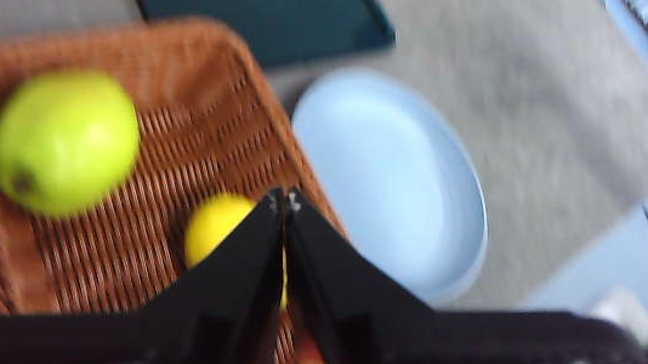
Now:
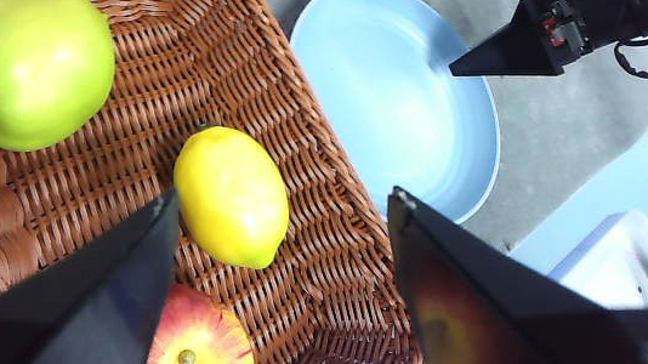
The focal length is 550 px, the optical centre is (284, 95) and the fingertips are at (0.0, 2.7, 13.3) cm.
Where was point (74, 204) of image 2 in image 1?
[91, 266]
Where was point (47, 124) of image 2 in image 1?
[78, 191]
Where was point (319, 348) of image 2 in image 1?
out of view
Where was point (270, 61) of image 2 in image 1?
[273, 139]
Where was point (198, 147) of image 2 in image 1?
[206, 217]
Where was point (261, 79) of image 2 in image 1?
[265, 156]
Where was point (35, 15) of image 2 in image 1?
[75, 98]
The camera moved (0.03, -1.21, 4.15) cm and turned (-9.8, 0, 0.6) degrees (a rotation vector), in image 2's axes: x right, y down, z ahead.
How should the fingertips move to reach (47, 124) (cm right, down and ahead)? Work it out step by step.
In image 1: (78, 191)
Lens distortion: small
With the camera's turn undone = (78, 191) rotated by (9.8, 0, -0.6) degrees = (82, 98)
Parallax in x = 82 − 47 = 35 px
Pixels from centre = 82 − 284 = -202 px
Depth = (focal length × move right − pixels from centre × move ahead) ÷ parallax = (550 × 0.03 − (-202) × 4.15) ÷ 35 = (16.5 − (-838.3)) ÷ 35 = 854.8 ÷ 35 = 24.4 cm
Right of the camera = (x − centre x) × depth ÷ focal length = (47 − 284) × 24.4 ÷ 550 = -10.5 cm
Down from the camera = (y − centre y) × depth ÷ focal length = (124 − 95) × 24.4 ÷ 550 = 1.3 cm
Offset = (right, down, depth) − fingertips = (-10.5, 1.3, 24.4) − (0.0, 2.7, 13.3) = (-10.5, -1.4, 11.1) cm
Between the fingers? no
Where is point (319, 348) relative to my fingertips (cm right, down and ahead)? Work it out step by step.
In image 1: out of view, so can't triangulate
Depth ≈ 32.2 cm
Right of the camera = (x − centre x) × depth ÷ focal length = (319 − 284) × 32.2 ÷ 550 = 2.0 cm
Down from the camera = (y − centre y) × depth ÷ focal length = (348 − 95) × 32.2 ÷ 550 = 14.8 cm
Offset = (right, down, depth) − fingertips = (2.0, 14.8, 32.2) − (0.0, 2.7, 13.3) = (2.0, 12.1, 18.9) cm
Between the fingers? no
